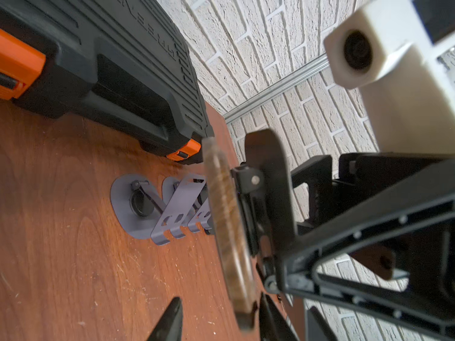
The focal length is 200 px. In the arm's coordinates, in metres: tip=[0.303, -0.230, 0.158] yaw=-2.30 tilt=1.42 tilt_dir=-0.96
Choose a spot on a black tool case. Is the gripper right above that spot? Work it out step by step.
Black tool case: at (117, 76)
Going straight down, the gripper lands at: (222, 301)
Gap right in the picture ≈ -0.093 m
Gap up in the picture ≈ 0.204 m
Picture right, in the arm's axes = (cos(yaw), sin(yaw)) = (cos(-2.30), sin(-2.30)) = (-0.666, -0.746)
Picture up, in the arm's axes = (-sin(yaw), cos(yaw)) = (0.746, -0.666)
Move = gap right × picture right + gap up × picture up = -0.093 × (-0.666, -0.746) + 0.204 × (0.746, -0.666) = (0.214, -0.066) m
Target = tip + move = (0.303, -0.230) + (0.214, -0.066) = (0.517, -0.296) m
Length of the move = √(0.214² + (-0.066)²) = 0.224 m
Lined up (within 0.02 m)? 0.224 ≥ 0.02, so no
